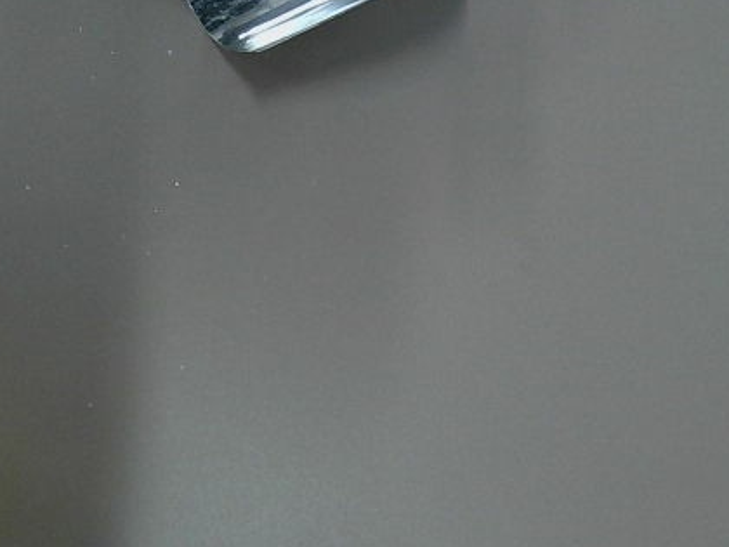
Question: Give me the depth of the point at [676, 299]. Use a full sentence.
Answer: The estimated depth of the point at [676, 299] from the camera is 398 mm.

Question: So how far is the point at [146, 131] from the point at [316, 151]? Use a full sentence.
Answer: As the crow flies, the point at [146, 131] to the point at [316, 151] is 82 mm.

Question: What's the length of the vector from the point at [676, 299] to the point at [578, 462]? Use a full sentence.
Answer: A string stretched from the point at [676, 299] to the point at [578, 462] would measure 91 mm.

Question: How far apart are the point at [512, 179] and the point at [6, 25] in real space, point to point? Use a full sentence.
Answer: The direct distance between the point at [512, 179] and the point at [6, 25] works out to 253 mm.

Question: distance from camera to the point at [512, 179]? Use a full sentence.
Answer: Looking through the camera, the point at [512, 179] is about 389 mm away.

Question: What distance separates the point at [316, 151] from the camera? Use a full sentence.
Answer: In this image, the depth of the point at [316, 151] is roughly 380 mm.

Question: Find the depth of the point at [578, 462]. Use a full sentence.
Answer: Looking through the camera, the point at [578, 462] is about 396 mm away.

